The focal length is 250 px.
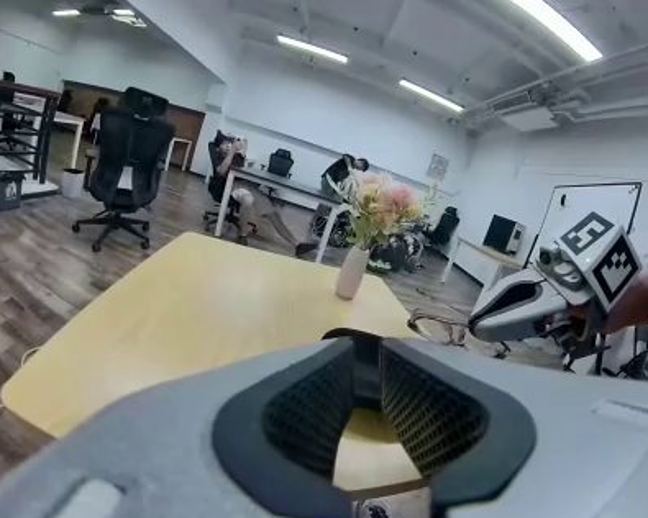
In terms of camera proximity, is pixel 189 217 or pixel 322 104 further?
pixel 322 104

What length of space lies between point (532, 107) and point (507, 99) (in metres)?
0.50

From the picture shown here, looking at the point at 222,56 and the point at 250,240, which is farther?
the point at 222,56

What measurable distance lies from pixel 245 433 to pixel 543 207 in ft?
14.46

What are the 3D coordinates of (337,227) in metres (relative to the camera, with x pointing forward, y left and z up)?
(3.733, -0.193, 0.483)

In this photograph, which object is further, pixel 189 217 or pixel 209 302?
pixel 189 217

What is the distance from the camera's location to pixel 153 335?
1.055 ft

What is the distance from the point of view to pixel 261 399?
0.07 metres

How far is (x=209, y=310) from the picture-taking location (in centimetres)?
41.9

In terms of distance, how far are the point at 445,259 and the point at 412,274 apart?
6.470 feet

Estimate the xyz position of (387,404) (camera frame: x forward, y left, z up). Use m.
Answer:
(0.090, -0.023, -0.058)

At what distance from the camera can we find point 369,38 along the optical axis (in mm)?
3233

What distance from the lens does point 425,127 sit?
15.503 ft

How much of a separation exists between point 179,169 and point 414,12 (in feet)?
18.56

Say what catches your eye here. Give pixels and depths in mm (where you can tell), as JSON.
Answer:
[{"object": "glasses", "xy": [440, 330]}, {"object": "tabletop", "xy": [204, 297], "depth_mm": 449}]

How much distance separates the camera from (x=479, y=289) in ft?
12.27

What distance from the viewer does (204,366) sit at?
31.0cm

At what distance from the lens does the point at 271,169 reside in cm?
488.1
